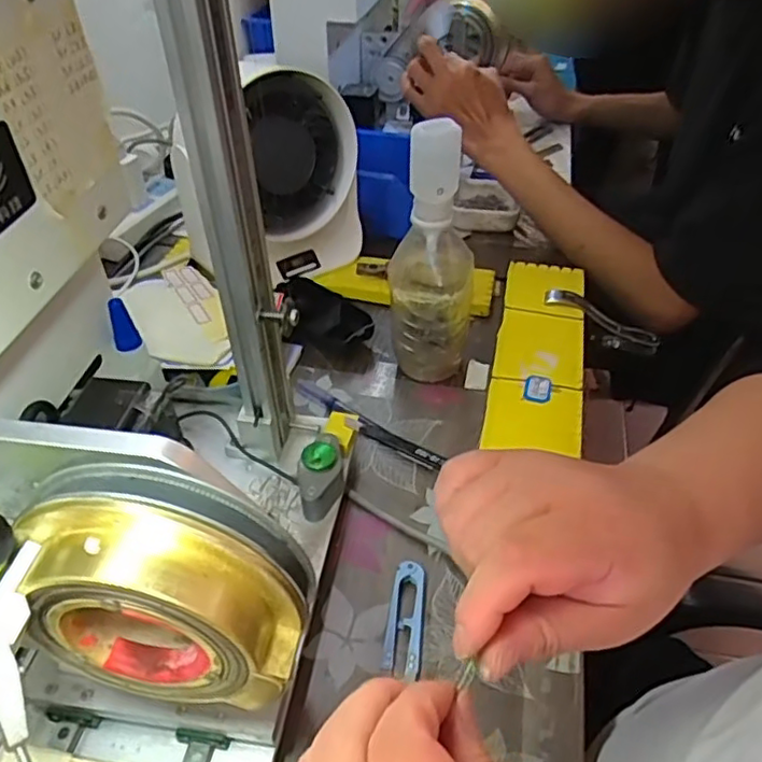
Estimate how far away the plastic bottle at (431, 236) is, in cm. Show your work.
Edges: (431, 119), (429, 383)
Real span: about 20.8 cm
Span in pixels = sqrt((431 - 429)^2 + (383 - 119)^2) = 264 px
Focal length: about 660 px
Distance from the camera = focal length * real span / span in pixels = 660 * 20.8 / 264 = 52.0 cm
